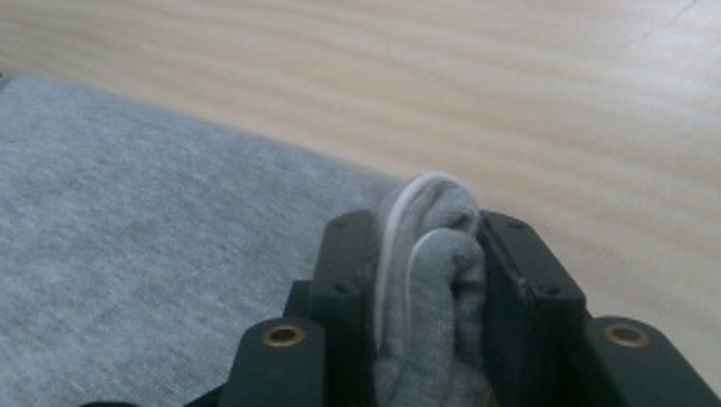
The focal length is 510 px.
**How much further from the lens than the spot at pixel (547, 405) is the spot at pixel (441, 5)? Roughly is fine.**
11 cm

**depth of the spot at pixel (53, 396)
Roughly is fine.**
10 cm

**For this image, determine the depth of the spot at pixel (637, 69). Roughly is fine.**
15 cm

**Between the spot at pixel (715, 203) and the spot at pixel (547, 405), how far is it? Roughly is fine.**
8 cm

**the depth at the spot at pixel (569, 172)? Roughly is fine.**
13 cm

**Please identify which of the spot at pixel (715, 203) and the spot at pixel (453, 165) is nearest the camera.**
the spot at pixel (715, 203)

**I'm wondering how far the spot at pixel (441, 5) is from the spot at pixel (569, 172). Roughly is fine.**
8 cm

